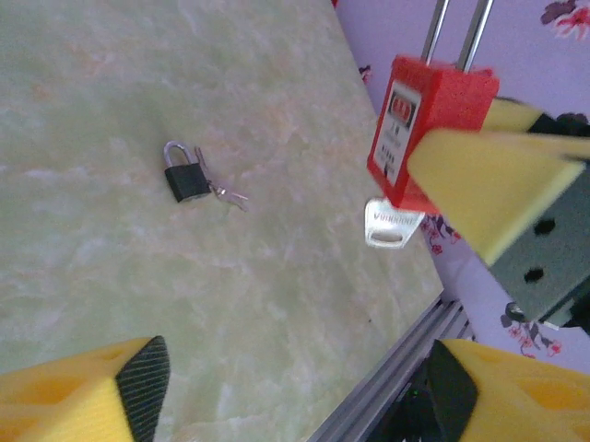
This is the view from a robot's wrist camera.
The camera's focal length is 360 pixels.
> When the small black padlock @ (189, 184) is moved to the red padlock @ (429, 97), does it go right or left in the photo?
right
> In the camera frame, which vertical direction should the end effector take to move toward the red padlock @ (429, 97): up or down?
up
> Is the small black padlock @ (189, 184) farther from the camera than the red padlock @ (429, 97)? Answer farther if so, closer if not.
farther
